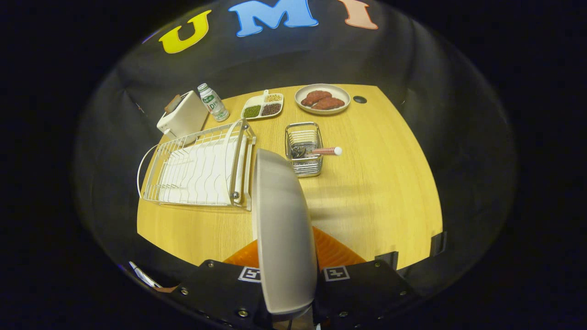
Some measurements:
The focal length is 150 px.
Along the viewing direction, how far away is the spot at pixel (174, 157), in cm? about 44.0 centimeters
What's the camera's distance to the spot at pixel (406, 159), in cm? about 34.1 centimeters
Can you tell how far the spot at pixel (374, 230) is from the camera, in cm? about 26.9 centimeters
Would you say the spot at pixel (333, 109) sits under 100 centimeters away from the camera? yes
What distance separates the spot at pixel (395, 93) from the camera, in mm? about 628 millimeters
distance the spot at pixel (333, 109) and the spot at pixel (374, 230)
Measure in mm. about 405 millimeters
